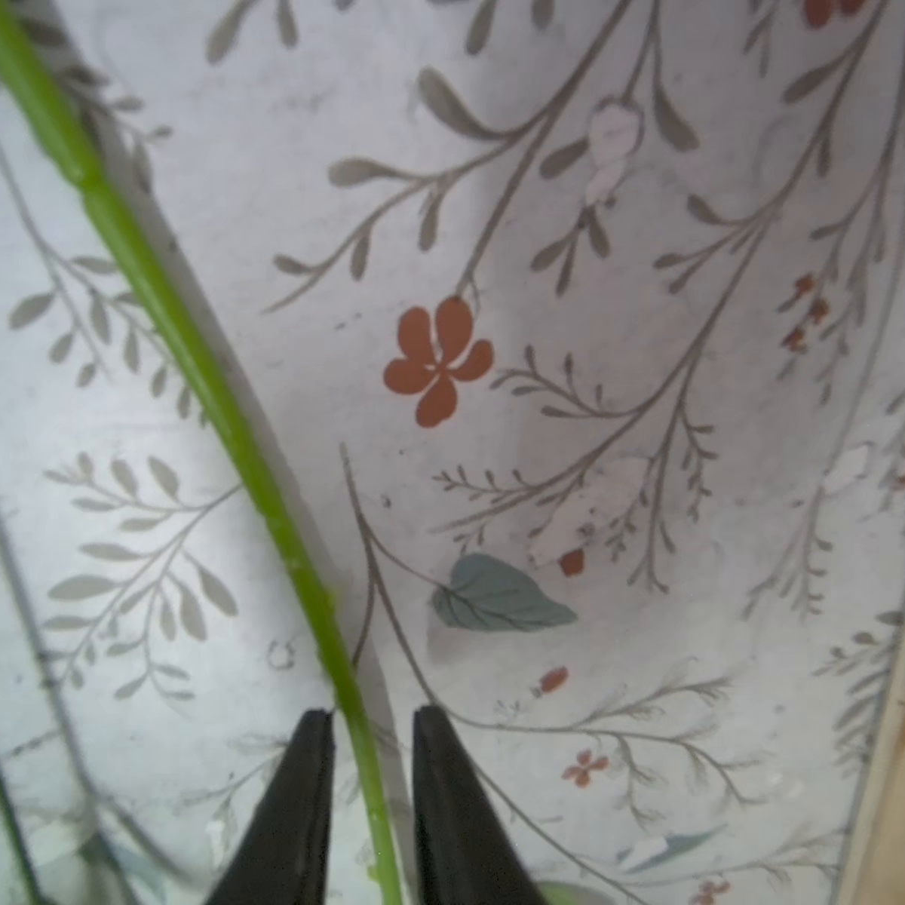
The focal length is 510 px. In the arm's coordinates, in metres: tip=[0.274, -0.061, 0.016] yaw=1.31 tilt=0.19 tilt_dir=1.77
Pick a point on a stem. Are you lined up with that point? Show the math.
Stem: at (159, 297)
Spot straight below the gripper: (376, 681)
Error right in the picture ≈ -0.031 m
Error up in the picture ≈ 0.073 m
Picture right, in the arm's axes = (cos(yaw), sin(yaw)) = (cos(1.31), sin(1.31)) = (0.258, 0.966)
Picture up, in the arm's axes = (-sin(yaw), cos(yaw)) = (-0.966, 0.258)
Move = error right · picture right + error up · picture up = -0.031 · (0.258, 0.966) + 0.073 · (-0.966, 0.258) = (-0.079, -0.011) m
Goal = tip + move = (0.274, -0.061) + (-0.079, -0.011) = (0.195, -0.072) m
Distance to move = √((-0.079)² + (-0.011)²) = 0.080 m
Lined up (within 0.02 m)? 0.080 ≥ 0.02, so no
